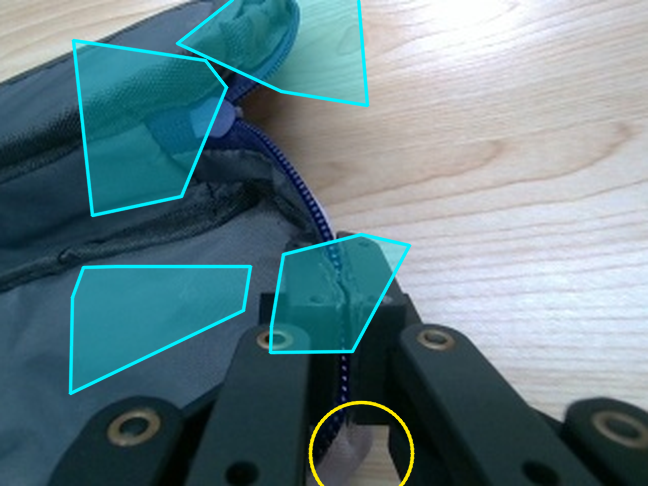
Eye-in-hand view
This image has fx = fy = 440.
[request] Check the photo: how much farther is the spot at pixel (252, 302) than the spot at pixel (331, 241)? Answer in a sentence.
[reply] The depth of the spot at pixel (252, 302) minus the depth of the spot at pixel (331, 241) comes out to 1.0 inches.
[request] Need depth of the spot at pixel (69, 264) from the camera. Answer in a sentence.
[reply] The spot at pixel (69, 264) appears at a camera distance of 6.5 inches.
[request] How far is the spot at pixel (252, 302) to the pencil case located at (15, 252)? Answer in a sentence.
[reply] The 3D distance between the spot at pixel (252, 302) and the pencil case located at (15, 252) comes to 4.5 inches.
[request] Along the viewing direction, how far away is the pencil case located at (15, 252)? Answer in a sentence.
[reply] The range from the camera to the pencil case located at (15, 252) is 6.6 inches.
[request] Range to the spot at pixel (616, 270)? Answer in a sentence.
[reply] Seen from the camera, the spot at pixel (616, 270) lies at a depth of 4.6 inches.
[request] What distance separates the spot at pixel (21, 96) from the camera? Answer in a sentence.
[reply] The camera is separated from the spot at pixel (21, 96) by 6.1 inches.
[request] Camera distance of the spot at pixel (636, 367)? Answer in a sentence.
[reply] The camera's distance to the spot at pixel (636, 367) comes out to 4.3 inches.
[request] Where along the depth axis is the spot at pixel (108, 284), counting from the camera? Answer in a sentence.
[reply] The spot at pixel (108, 284) appears at a camera distance of 6.2 inches.
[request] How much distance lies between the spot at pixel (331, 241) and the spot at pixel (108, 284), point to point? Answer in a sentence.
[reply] The distance from the spot at pixel (331, 241) to the spot at pixel (108, 284) is 4.0 inches.
